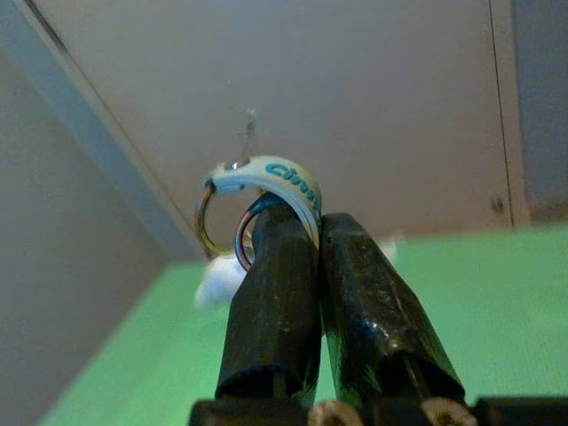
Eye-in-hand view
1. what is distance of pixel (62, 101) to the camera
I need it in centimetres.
Approximately 88.0 cm.
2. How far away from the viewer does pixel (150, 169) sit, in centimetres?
Close to 93.5 cm.
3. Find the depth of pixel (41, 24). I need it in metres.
It's roughly 0.809 m from the lens.
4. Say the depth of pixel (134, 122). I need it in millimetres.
It's 883 mm away.
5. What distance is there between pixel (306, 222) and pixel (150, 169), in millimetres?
~930 mm
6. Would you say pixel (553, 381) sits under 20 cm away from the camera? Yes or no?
No.
